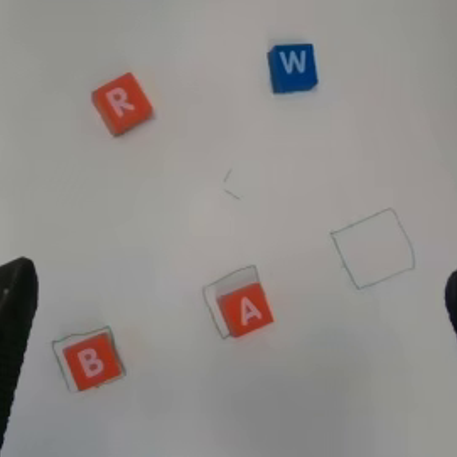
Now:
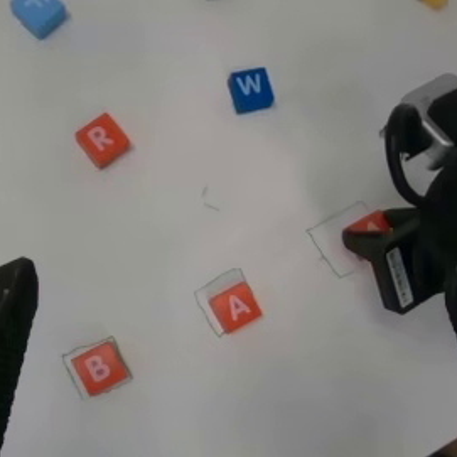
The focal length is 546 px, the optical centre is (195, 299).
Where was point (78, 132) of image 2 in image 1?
[95, 91]
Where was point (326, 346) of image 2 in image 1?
[333, 360]
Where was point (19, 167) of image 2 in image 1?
[23, 122]
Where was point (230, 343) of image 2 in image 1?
[234, 346]
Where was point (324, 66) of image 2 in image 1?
[375, 51]
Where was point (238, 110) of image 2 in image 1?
[275, 89]
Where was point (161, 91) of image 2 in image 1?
[193, 55]
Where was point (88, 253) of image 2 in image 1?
[92, 231]
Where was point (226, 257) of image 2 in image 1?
[242, 253]
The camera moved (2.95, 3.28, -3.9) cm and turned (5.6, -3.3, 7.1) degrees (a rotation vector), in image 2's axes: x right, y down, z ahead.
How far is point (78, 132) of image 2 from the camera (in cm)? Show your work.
Match in image 1: (95, 91)
Lens distortion: small
Without the rotation = (95, 91) rotated by (-5.6, 3.3, -7.1) degrees = (109, 163)
Parallax in x = 109 - 78 = 31 px
Pixels from centre = 109 - 195 = -86 px
Depth = (focal length * move right - pixels from centre * move ahead) / parallax = (546 * 2.95 - (-86) * (-3.9)) / 31 = (1610.7 - 335.4) / 31 = 1275.3 / 31 = 41.1 cm
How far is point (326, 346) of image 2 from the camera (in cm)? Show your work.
Match in image 1: (333, 360)
Lens distortion: small
Without the rotation = (333, 360) rotated by (-5.6, 3.3, -7.1) degrees = (379, 396)
Parallax in x = 379 - 326 = 53 px
Pixels from centre = 379 - 195 = 184 px
Depth = (focal length * move right - pixels from centre * move ahead) / parallax = (546 * 2.95 - 184 * (-3.9)) / 53 = (1610.7 - (-717.6)) / 53 = 2328.3 / 53 = 43.9 cm
